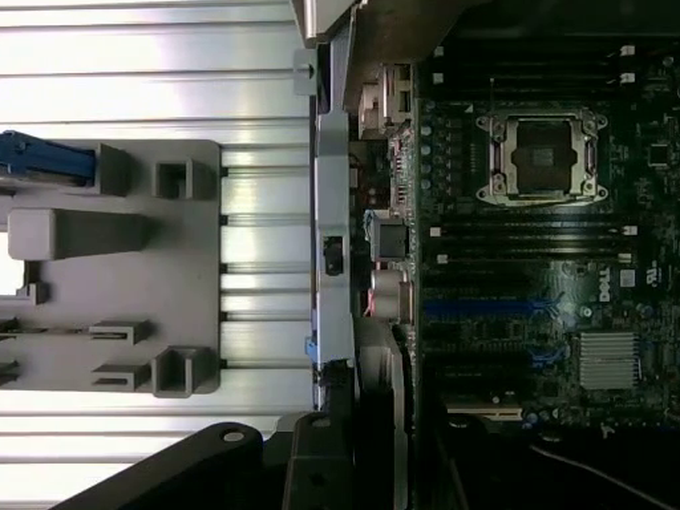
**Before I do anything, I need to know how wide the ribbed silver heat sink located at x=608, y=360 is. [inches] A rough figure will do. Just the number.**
2

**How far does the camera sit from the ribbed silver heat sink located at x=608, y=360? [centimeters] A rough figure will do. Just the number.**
40

